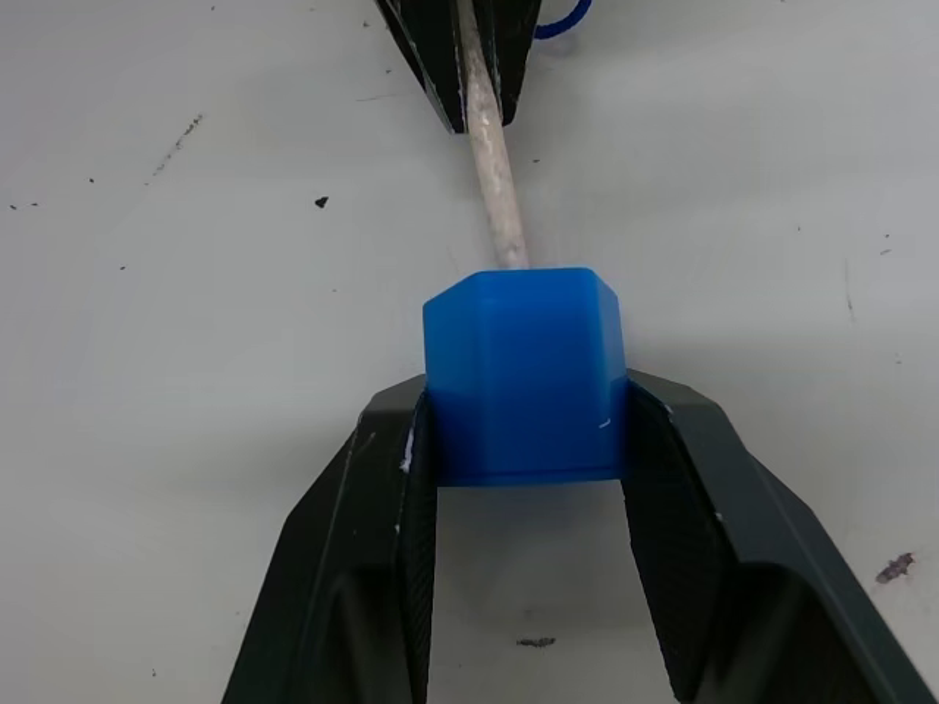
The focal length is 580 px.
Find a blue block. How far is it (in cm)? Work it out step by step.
Pixel: (523, 345)
Endpoints: (521, 270), (530, 483)
Apparent size = √((530 - 521)² + (483 - 270)²) = 213 px
Physical size ≈ 2.9 cm
Distance from the camera = focal length · physical size / apparent size = 580 · 2.9 / 213 = 7.9 cm
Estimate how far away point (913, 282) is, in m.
0.105
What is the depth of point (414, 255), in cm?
10.7
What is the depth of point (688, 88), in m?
0.114
